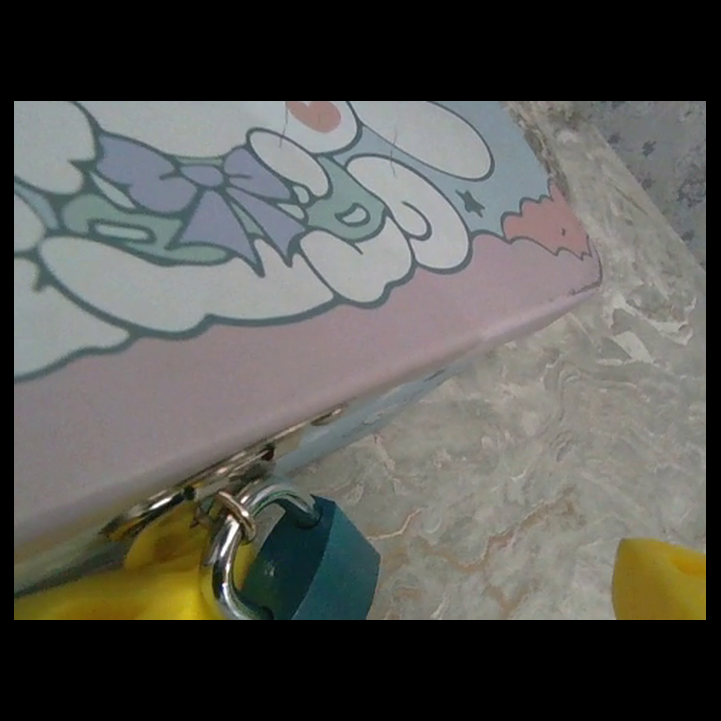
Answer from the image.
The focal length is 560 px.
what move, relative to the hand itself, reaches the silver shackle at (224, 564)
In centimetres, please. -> left 2.8, then up 1.6, then back 1.5
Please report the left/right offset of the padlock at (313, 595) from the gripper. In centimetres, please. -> left 1.8
